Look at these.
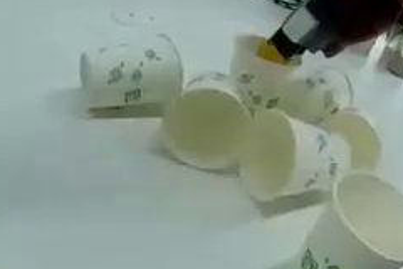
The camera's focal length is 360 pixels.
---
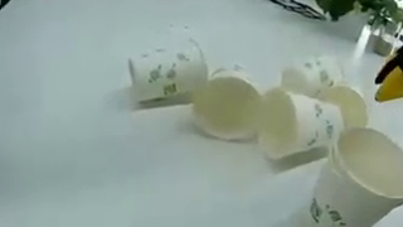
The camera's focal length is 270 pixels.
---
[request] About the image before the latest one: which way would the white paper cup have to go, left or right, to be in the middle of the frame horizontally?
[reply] right
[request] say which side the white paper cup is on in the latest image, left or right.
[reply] right
